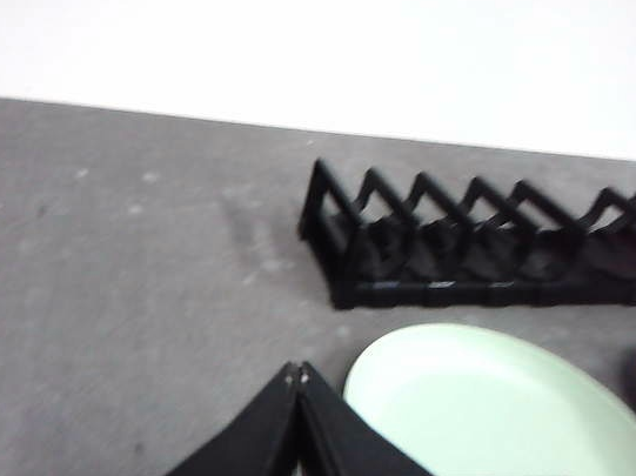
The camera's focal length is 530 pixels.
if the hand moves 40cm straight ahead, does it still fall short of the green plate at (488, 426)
No
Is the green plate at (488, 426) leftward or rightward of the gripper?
Right
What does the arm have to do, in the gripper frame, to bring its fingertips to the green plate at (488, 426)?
Right 12.3cm, then down 14.2cm, then forward 17.4cm
